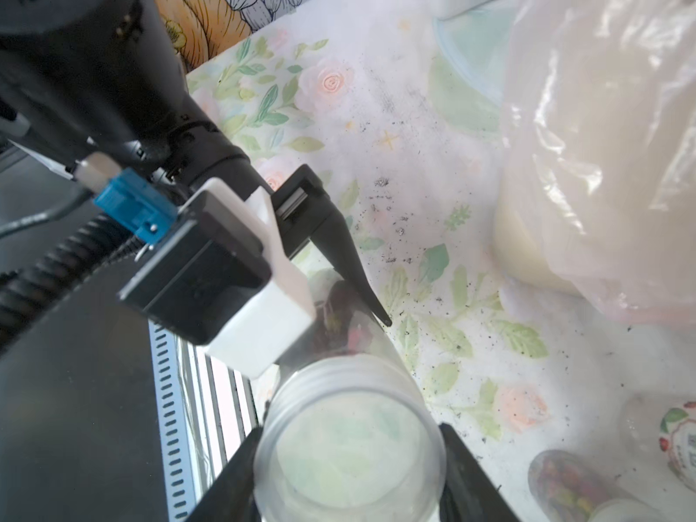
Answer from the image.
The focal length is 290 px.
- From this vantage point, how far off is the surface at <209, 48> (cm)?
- about 55.3 centimeters
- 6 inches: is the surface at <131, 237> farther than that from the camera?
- no
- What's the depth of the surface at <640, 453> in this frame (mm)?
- about 253 millimeters
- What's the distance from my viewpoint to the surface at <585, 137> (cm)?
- about 10.2 centimeters
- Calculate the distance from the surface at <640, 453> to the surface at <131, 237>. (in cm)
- about 39.9 centimeters
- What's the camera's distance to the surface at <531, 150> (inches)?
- about 4.8 inches
